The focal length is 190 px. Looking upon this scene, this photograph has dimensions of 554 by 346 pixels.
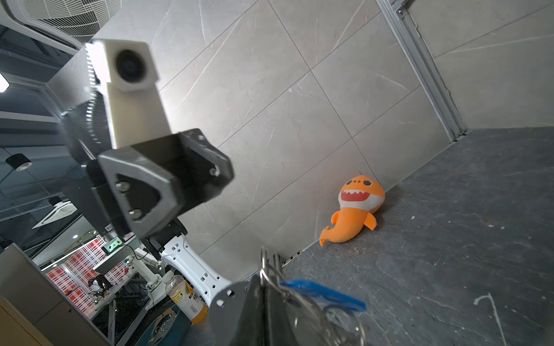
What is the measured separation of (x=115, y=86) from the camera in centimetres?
14.8

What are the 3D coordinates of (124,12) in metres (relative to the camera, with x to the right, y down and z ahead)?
(-0.441, -0.476, 0.614)

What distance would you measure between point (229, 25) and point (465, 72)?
694 mm

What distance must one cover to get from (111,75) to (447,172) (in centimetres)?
69.9

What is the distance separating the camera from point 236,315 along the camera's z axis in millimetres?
294

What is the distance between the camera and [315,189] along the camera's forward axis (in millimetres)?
698

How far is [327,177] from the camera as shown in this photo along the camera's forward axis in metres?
0.691

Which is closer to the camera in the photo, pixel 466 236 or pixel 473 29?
pixel 466 236

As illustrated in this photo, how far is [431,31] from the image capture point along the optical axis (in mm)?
554

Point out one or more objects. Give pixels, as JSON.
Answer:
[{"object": "keyring", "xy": [263, 277]}, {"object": "blue tag", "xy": [321, 294]}]

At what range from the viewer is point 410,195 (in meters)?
0.525

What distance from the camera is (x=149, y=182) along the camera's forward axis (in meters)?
0.121

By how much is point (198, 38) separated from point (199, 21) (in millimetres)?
46

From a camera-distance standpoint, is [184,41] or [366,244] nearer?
[366,244]

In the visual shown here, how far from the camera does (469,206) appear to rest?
396 millimetres

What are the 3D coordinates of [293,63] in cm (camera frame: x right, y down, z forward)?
(9.6, -33.6, 63.5)

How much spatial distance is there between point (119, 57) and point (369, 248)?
1.805 ft

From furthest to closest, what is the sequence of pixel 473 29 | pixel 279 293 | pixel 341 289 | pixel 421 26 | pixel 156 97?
pixel 421 26 > pixel 473 29 > pixel 341 289 > pixel 156 97 > pixel 279 293
